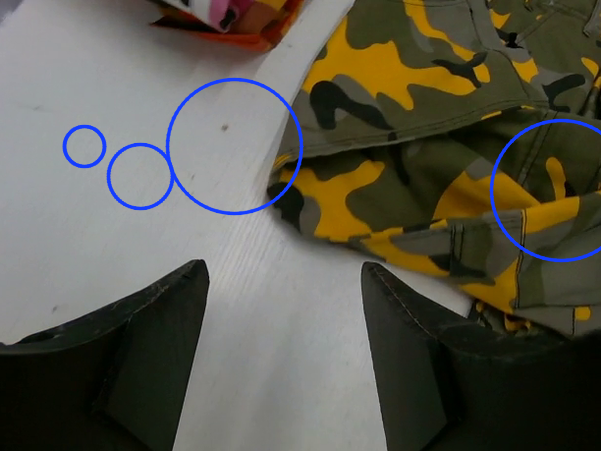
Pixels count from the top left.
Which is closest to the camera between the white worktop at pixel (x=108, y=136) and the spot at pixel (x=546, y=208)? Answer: The spot at pixel (x=546, y=208) is closer to the camera.
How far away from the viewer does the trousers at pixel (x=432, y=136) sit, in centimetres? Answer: About 35.2 cm from the camera.
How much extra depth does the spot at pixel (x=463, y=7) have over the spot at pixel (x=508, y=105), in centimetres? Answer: It's 8.4 cm farther away.
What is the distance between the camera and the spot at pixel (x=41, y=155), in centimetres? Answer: 32.1 cm from the camera.
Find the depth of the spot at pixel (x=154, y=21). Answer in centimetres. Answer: It's about 36.6 cm away.
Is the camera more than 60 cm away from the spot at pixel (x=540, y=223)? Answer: Nope.
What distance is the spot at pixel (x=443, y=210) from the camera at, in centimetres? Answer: Estimated at 35.7 cm.
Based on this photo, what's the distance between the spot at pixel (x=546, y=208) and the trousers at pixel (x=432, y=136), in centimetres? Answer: Close to 11.9 cm.
